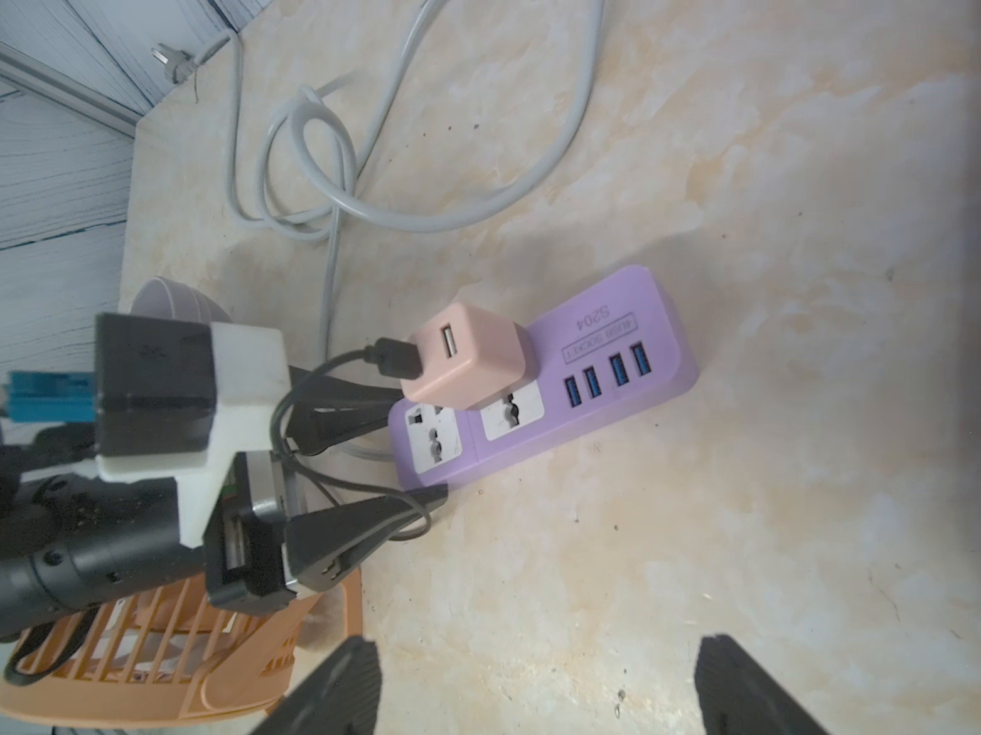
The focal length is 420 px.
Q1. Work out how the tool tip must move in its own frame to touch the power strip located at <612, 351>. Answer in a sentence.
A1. That's 3 cm to the right, 3 cm up and 9 cm forward.

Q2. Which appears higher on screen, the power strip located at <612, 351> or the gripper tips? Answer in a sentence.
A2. In the shot, the power strip located at <612, 351> appears higher than the gripper tips.

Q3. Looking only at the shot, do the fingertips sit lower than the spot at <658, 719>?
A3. No.

